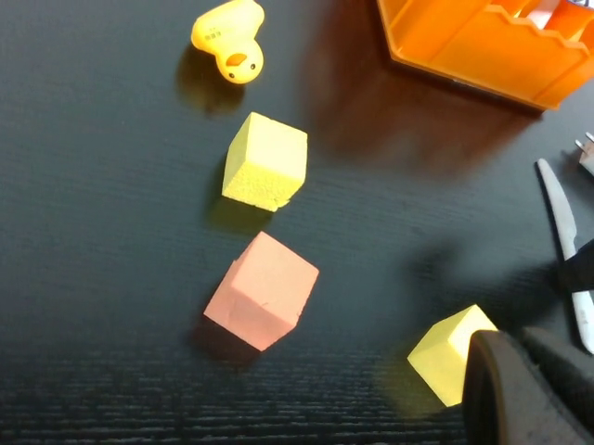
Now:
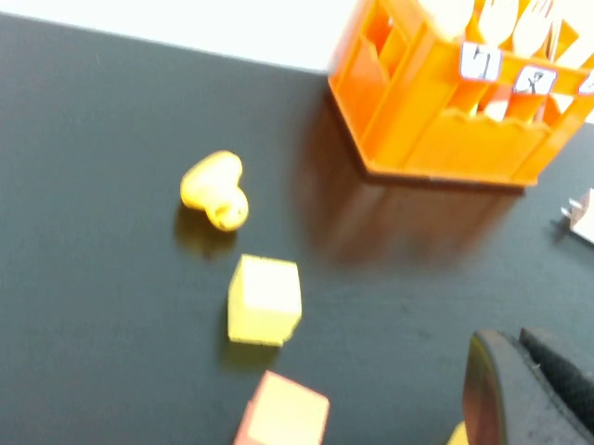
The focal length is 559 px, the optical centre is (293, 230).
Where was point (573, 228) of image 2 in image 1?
[582, 162]
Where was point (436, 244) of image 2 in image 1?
[447, 148]
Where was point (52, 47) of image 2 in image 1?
out of view
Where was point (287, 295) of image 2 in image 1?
[292, 160]
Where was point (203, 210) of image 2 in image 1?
[213, 56]
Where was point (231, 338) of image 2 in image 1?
[224, 196]
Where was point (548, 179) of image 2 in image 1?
[568, 109]
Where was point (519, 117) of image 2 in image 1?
[561, 32]
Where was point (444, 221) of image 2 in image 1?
[458, 127]
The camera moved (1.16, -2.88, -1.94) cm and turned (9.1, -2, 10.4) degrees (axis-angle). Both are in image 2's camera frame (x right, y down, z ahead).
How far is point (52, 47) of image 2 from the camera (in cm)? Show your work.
Same point in image 1: out of view, so can't triangulate
Depth ≈ 48.5 cm
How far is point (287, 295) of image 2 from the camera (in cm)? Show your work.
Same point in image 1: (292, 160)
Lens distortion: small
Without the rotation = (292, 160) rotated by (-9.1, 2, -10.4) degrees = (307, 248)
Shift in y = 248 - 295 = -47 px
Pixels from centre = 248 - 230 = 18 px
Depth = (focal length × move down - pixels from centre × move ahead) / shift = (559 × (-2.88) - 18 × (-1.94)) / (-47) = (-1609.92 - (-34.92)) / (-47) = -1575 / (-47) = 33.5 cm
